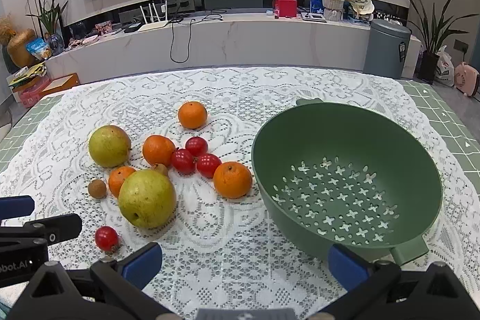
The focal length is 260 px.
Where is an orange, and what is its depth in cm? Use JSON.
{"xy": [231, 176], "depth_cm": 28.4}
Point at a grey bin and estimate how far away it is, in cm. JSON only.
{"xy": [388, 39], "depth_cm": 107.8}
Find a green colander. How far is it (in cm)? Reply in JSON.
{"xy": [340, 173], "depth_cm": 32.4}
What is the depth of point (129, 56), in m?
1.469
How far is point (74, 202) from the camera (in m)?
0.310
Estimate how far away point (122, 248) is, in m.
0.264
